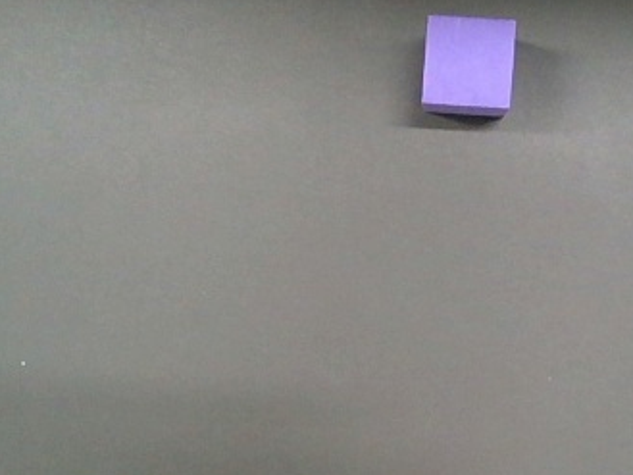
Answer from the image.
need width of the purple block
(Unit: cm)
6.1 cm

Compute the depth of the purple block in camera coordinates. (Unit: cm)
51.0 cm

